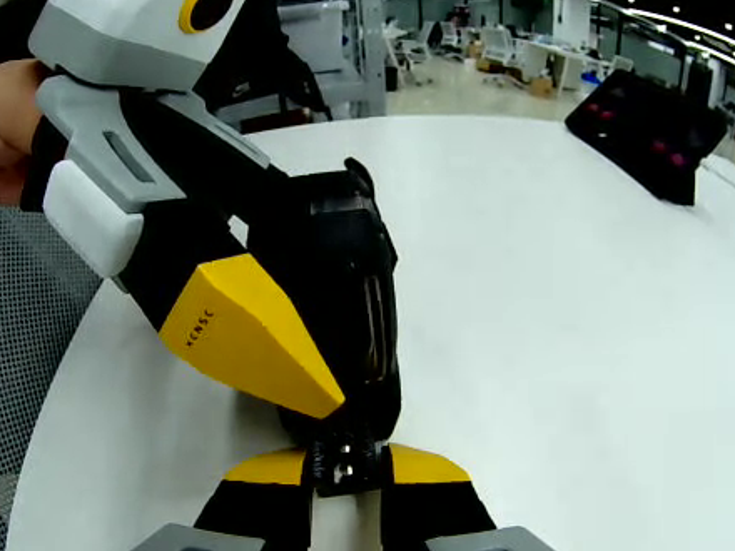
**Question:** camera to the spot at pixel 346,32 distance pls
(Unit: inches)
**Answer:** 40.9

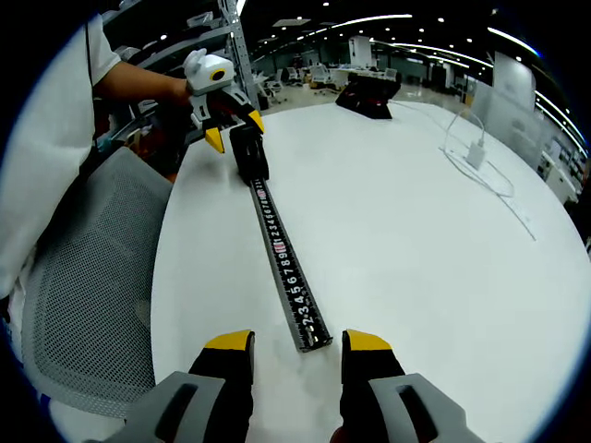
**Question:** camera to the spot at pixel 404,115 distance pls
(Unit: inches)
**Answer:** 16.7

